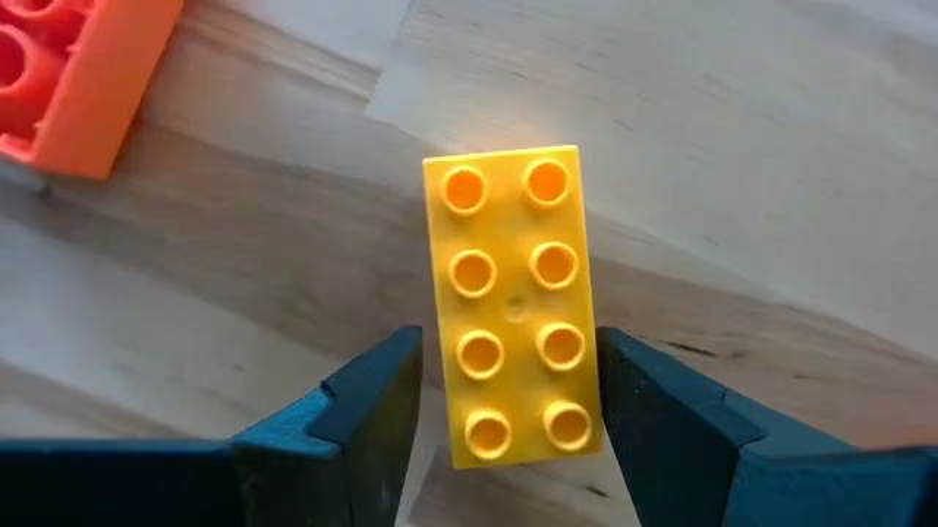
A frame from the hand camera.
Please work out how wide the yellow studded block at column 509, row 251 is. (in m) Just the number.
0.031
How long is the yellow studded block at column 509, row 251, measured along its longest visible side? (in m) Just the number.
0.062
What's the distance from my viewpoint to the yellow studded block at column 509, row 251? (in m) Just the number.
0.095
